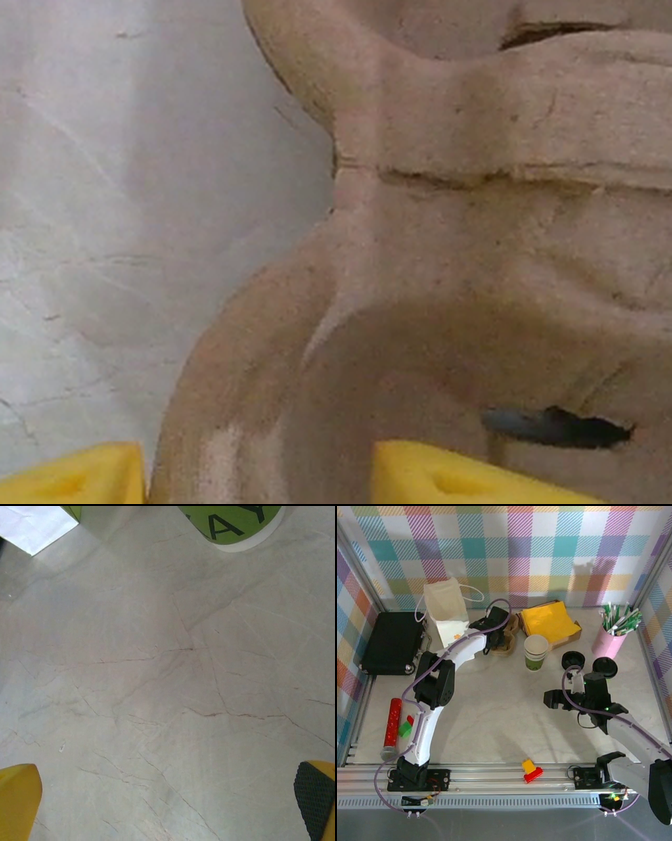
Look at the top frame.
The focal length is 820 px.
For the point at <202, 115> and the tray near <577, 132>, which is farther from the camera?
The point at <202, 115> is the more distant one.
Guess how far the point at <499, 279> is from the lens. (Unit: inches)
Its depth is about 3.9 in.
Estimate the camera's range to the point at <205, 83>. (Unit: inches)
Depth: 6.3 in.
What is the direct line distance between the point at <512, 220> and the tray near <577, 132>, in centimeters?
Looks like 1.2 cm.
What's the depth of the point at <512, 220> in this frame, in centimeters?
9.8 cm from the camera.
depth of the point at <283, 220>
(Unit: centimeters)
About 15.7 cm.
